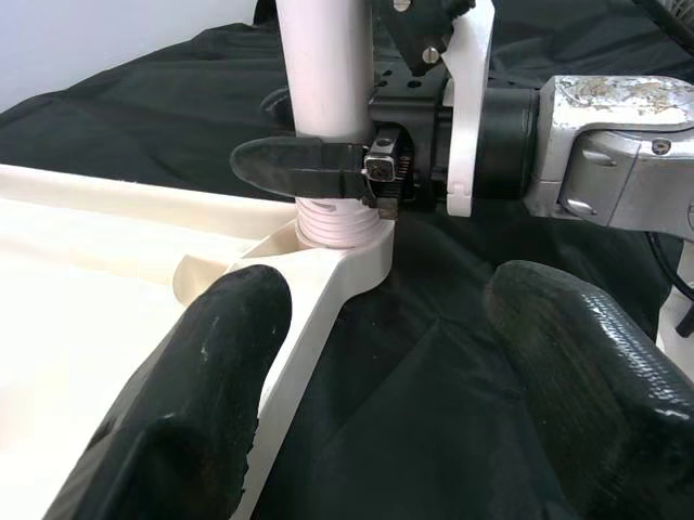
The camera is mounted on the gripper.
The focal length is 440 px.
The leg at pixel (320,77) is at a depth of 6.9 inches.
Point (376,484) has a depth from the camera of 6.6 inches.
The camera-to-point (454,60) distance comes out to 5.8 inches.
